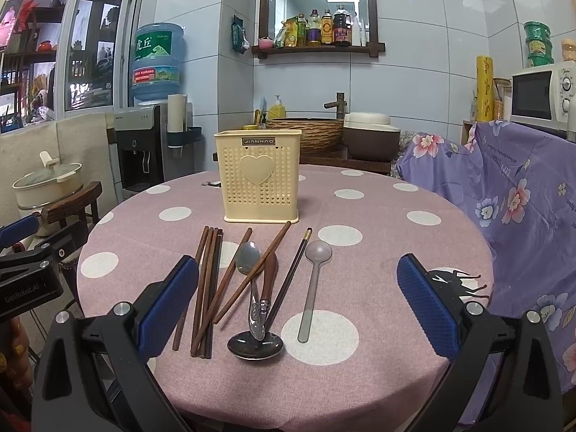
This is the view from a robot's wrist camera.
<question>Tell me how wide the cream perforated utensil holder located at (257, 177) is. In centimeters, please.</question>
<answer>13.2 cm</answer>
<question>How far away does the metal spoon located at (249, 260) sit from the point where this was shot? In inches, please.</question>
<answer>11.7 in</answer>
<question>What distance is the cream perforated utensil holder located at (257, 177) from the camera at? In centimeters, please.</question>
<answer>40.2 cm</answer>
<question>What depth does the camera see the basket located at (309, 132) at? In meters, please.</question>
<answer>1.021 m</answer>
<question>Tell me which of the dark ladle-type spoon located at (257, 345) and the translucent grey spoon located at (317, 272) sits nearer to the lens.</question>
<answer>the dark ladle-type spoon</answer>
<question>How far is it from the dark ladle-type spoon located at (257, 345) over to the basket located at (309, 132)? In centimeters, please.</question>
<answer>92.1 cm</answer>
